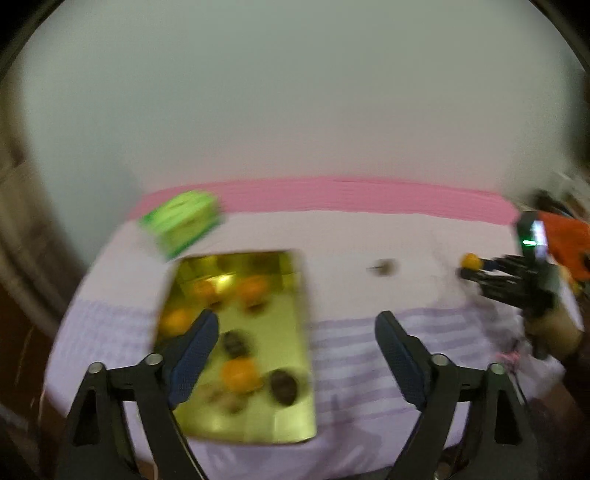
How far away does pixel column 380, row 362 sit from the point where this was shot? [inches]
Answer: 9.2
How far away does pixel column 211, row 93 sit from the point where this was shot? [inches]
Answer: 15.9
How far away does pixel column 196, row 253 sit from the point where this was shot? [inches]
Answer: 14.8
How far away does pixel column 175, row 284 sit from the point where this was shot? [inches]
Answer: 11.1
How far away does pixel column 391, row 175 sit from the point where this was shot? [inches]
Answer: 22.1
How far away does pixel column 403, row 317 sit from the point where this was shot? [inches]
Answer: 10.9
